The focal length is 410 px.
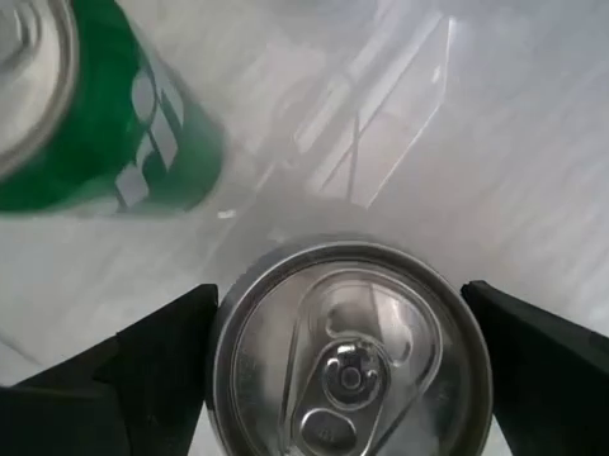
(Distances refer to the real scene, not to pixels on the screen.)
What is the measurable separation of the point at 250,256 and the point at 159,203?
0.067m

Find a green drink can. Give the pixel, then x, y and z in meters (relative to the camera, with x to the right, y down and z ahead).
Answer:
(45, 107), at (-0.051, -0.024, 0.081)

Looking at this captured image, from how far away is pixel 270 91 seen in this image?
0.655 feet

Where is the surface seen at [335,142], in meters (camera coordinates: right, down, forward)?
(0.015, -0.041, 0.199)

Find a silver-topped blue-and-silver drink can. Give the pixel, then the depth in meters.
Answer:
[350, 355], 0.084 meters

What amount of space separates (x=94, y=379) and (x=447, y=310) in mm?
67

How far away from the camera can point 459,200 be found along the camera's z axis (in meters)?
0.199

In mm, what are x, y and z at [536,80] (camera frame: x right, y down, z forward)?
(111, -71, 196)

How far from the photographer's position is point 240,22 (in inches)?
7.83

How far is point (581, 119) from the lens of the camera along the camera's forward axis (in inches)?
7.72

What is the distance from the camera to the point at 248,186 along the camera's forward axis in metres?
0.201

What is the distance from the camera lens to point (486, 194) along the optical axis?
198 millimetres

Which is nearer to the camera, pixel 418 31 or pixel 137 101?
pixel 137 101

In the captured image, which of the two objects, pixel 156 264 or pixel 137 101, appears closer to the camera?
pixel 137 101

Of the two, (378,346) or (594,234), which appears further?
(594,234)

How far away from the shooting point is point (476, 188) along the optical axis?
19.8 cm

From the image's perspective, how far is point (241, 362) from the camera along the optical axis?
8.5 centimetres
